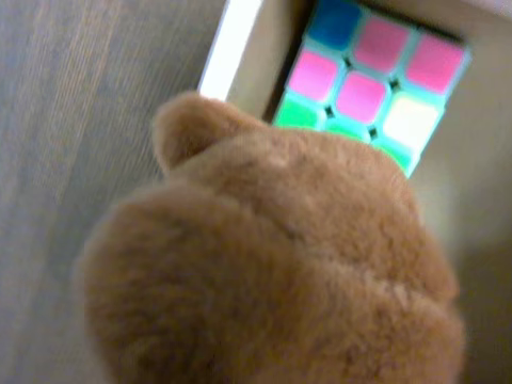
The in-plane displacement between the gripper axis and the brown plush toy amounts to 0 cm left and 3 cm up.
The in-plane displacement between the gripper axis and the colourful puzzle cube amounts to 3 cm right and 6 cm up.
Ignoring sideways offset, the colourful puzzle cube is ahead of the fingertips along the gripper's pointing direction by 6 cm.
